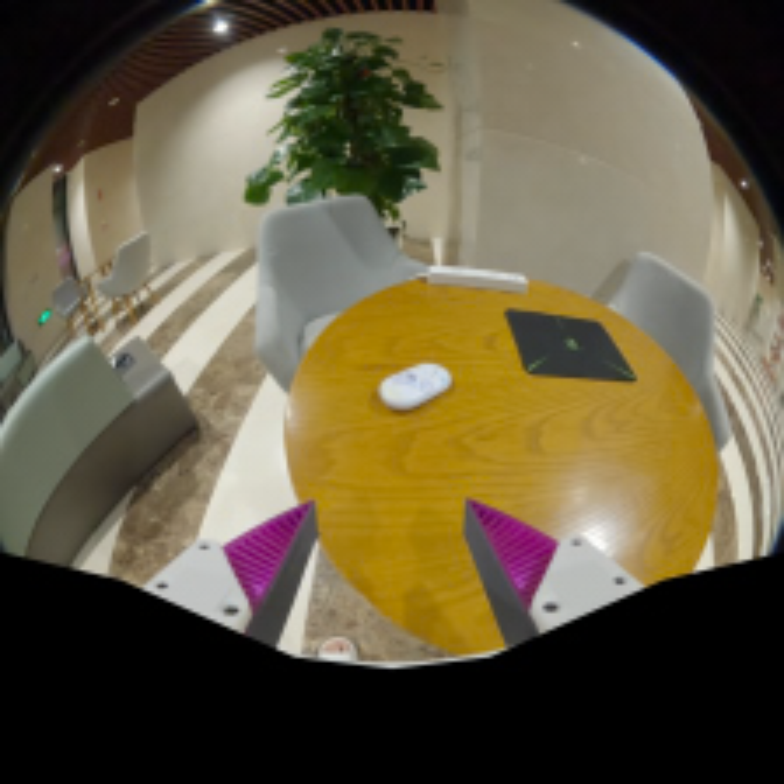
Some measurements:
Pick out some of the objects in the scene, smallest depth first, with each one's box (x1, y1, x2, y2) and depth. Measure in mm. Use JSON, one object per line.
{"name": "white computer mouse", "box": [378, 364, 452, 410], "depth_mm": 402}
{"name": "black mouse pad", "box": [504, 312, 637, 382], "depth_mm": 502}
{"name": "white rectangular box", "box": [427, 266, 528, 294], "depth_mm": 659}
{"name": "gray armchair", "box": [256, 196, 427, 388], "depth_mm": 1096}

